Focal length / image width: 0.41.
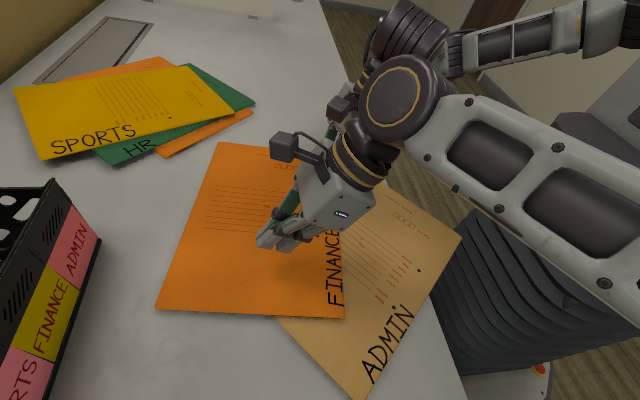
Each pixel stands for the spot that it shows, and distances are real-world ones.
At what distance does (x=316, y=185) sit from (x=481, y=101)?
161mm

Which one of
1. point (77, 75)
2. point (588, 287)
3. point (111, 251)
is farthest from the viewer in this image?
point (77, 75)

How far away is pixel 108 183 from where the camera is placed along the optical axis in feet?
1.552

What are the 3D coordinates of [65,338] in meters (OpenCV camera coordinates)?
(-0.290, 0.158, 0.317)

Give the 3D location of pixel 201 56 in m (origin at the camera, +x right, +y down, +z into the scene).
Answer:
(-0.350, -0.424, 0.822)

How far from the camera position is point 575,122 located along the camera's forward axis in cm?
48.2

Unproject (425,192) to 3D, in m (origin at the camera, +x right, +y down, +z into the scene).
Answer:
(0.666, -0.047, 1.757)

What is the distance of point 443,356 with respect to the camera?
38.8 cm

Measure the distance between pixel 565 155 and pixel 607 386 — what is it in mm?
1674

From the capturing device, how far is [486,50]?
0.615 m

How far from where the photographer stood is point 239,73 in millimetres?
798

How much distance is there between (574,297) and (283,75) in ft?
2.754

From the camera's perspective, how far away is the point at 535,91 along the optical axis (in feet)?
8.270

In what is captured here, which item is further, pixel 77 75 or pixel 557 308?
pixel 77 75

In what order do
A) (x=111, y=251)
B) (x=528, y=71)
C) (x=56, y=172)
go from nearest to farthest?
(x=111, y=251) < (x=56, y=172) < (x=528, y=71)

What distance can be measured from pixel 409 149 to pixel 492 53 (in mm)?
575

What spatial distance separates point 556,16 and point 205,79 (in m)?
0.779

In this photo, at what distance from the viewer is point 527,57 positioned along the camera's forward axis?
0.581 meters

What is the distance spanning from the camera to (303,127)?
0.683 m

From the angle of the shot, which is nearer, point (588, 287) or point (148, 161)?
point (588, 287)

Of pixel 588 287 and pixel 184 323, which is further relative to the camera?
pixel 184 323

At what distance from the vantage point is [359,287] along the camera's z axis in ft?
1.402

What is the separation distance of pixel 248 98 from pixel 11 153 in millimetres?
452
